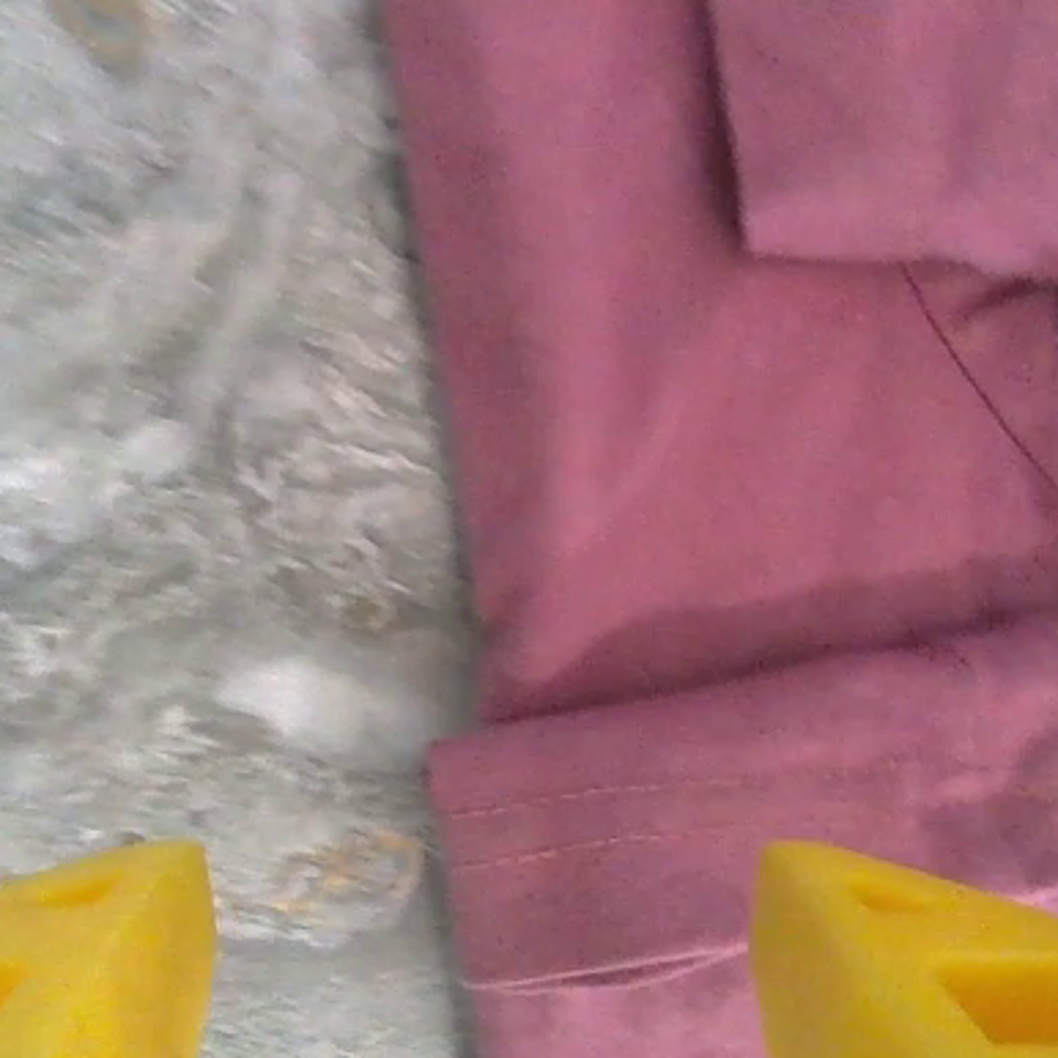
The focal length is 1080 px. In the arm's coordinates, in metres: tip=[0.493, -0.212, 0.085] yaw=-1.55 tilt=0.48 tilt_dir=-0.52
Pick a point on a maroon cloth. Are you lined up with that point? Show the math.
Maroon cloth: pixel (870, 182)
Spot straight below the gripper: (367, 727)
Error right in the image: about 0.067 m
Error up in the image: about 0.076 m
Image right, in the arm's axes = (cos(yaw), sin(yaw)) = (cos(-1.55), sin(-1.55)) = (0.021, -1.000)
Image up, in the arm's axes = (-sin(yaw), cos(yaw)) = (1.000, 0.021)
Move = error right * image right + error up * image up = 0.067 * (0.021, -1.000) + 0.076 * (1.000, 0.021) = (0.077, -0.065) m
New position = tip + move = (0.493, -0.212) + (0.077, -0.065) = (0.570, -0.277) m
Length of the move = sqrt(0.077^2 + (-0.065)^2) = 0.101 m
Lined up (within 0.02 m)? 0.101 >= 0.02, so no
